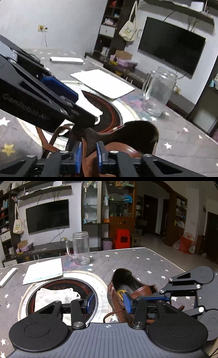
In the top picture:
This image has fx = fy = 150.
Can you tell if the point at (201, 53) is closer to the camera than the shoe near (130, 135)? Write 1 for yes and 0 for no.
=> 0
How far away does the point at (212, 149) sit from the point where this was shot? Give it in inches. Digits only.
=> 14.9
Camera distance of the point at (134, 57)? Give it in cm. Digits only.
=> 264.4
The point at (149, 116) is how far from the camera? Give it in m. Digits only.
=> 0.441
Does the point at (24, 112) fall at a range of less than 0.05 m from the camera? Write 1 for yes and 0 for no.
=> 0
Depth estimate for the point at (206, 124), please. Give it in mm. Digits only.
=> 1865
